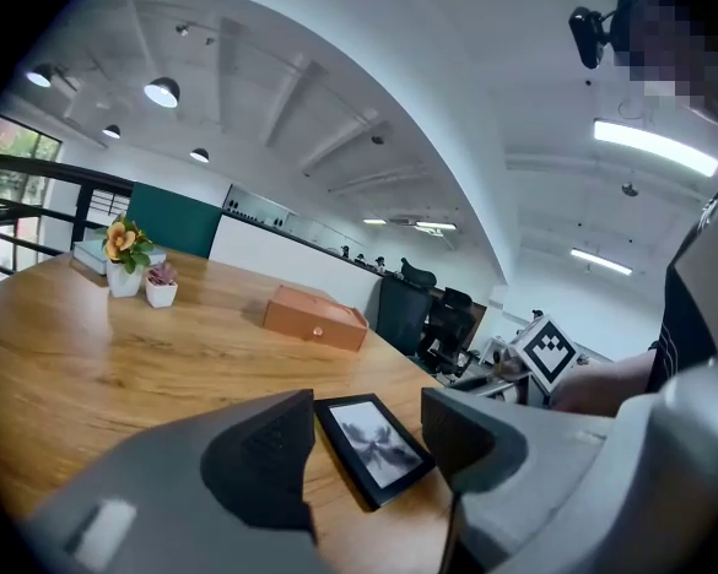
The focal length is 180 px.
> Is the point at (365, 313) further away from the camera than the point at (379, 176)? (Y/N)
N.
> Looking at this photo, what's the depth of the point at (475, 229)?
226 cm.
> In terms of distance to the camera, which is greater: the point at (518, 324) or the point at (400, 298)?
The point at (518, 324).
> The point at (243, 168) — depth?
465 cm.
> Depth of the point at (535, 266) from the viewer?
347 cm.
